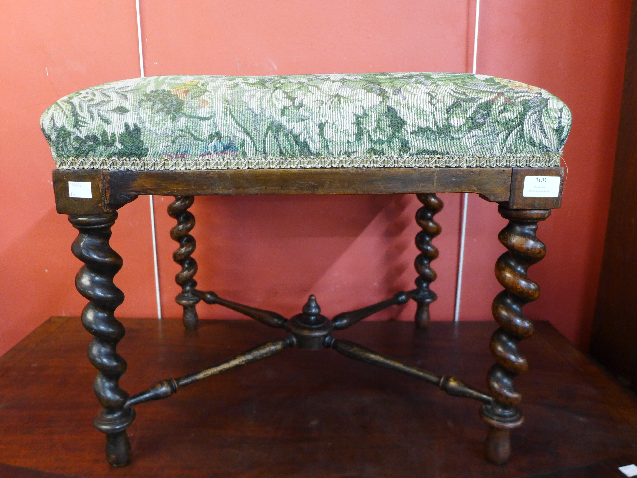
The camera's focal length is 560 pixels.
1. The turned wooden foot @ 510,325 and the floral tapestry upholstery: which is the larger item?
the floral tapestry upholstery
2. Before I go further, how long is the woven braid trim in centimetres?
roughly 54.2 cm
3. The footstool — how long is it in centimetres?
roughly 54.7 cm
